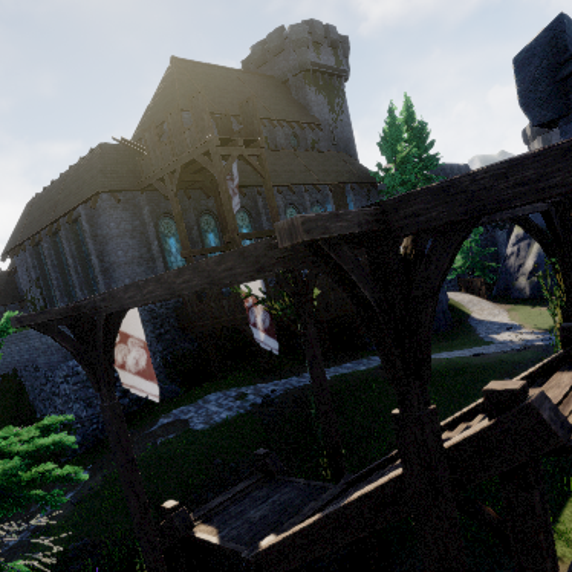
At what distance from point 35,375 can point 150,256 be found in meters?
8.76

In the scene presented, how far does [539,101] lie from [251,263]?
11018 millimetres

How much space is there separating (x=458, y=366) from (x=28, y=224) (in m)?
29.1

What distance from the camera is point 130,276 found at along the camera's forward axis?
2631 cm

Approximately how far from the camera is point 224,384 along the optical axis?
2194cm

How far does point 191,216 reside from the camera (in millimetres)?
29474

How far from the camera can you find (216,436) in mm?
16978

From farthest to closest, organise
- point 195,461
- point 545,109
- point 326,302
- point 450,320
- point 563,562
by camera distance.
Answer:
point 450,320 → point 326,302 → point 195,461 → point 545,109 → point 563,562

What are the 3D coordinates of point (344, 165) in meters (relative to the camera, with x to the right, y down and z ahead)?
(4.92, -9.98, 43.65)

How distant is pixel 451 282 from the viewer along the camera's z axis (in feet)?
224

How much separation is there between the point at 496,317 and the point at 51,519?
38.1m

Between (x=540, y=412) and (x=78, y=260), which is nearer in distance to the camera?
(x=540, y=412)

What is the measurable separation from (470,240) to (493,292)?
737cm

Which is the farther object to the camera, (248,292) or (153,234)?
(153,234)

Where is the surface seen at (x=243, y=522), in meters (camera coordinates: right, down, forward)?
(-0.94, 5.22, 10.20)

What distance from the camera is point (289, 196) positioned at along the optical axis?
121 ft

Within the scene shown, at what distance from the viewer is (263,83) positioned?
147ft

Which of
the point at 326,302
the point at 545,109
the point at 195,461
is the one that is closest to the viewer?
the point at 545,109

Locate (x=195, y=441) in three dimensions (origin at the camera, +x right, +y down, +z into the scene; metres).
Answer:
(-3.27, 5.56, 16.77)

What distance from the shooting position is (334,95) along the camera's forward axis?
48.4 m

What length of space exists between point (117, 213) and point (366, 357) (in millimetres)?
15478

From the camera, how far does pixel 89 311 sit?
817cm
